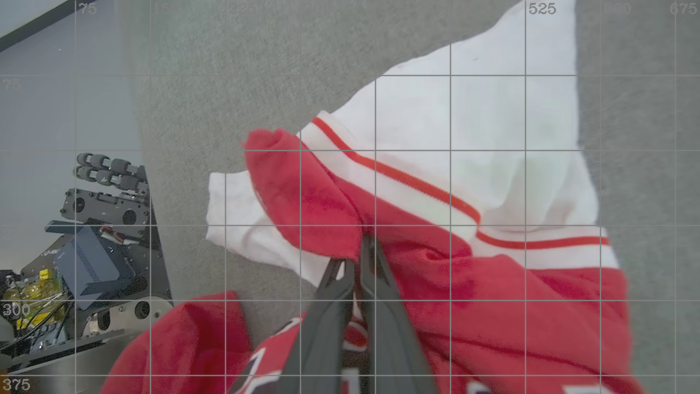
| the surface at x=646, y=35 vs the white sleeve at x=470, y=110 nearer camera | the white sleeve at x=470, y=110 |
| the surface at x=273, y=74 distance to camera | 168 mm |
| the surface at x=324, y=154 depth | 105 mm |
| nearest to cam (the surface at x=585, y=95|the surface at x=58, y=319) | the surface at x=585, y=95 |
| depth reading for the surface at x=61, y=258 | 376 mm |
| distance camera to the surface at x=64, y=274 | 367 mm |
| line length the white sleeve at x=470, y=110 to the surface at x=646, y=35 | 136 mm |
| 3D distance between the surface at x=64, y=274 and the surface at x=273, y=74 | 445 mm |
